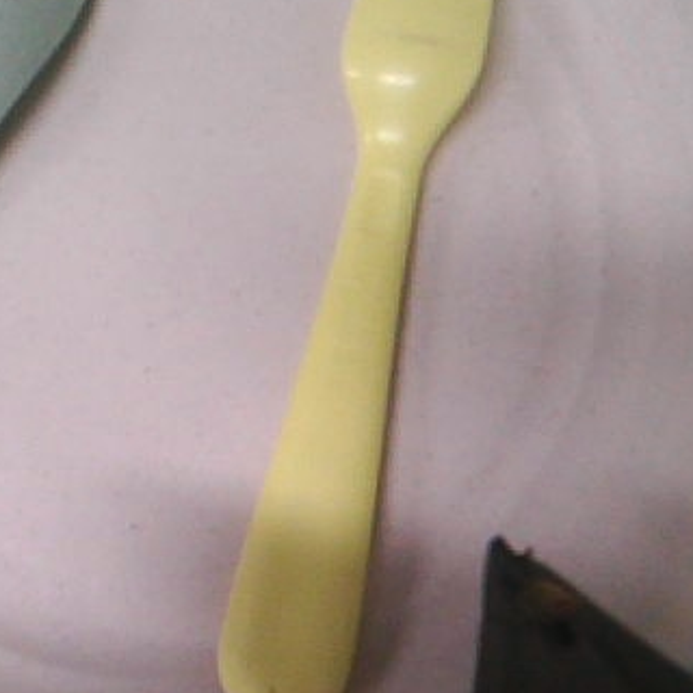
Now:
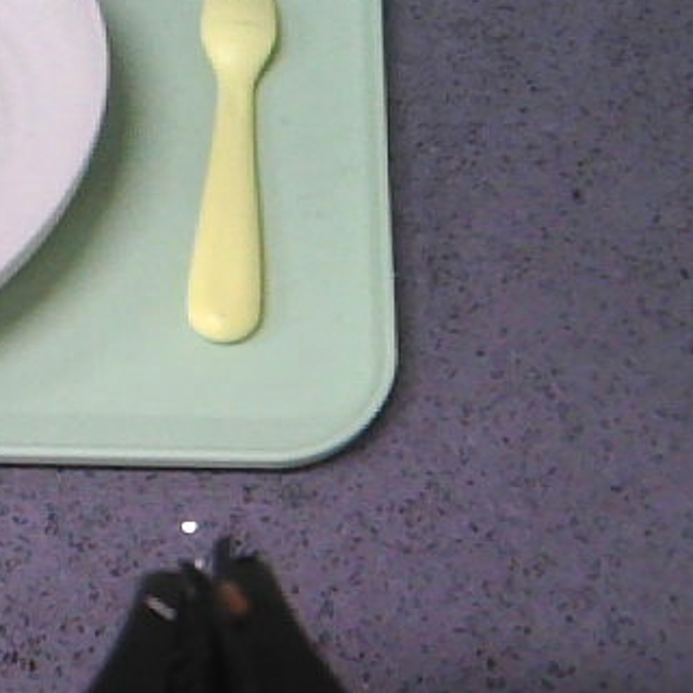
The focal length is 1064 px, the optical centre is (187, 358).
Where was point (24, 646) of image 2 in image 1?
out of view
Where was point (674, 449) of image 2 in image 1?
out of view
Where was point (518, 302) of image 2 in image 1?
out of view
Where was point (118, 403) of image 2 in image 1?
out of view
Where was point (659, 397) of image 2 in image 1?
out of view
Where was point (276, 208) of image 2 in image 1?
out of view
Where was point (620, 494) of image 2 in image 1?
out of view
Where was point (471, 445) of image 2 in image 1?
out of view
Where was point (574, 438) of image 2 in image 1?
out of view
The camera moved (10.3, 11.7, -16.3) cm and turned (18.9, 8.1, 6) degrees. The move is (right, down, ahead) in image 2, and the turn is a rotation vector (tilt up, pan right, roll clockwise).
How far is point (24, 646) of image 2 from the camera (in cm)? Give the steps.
Same point in image 1: out of view, so can't triangulate
Estimated depth ≈ 27.6 cm
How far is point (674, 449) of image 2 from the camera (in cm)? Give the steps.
Same point in image 1: out of view, so can't triangulate
Estimated depth ≈ 29.1 cm
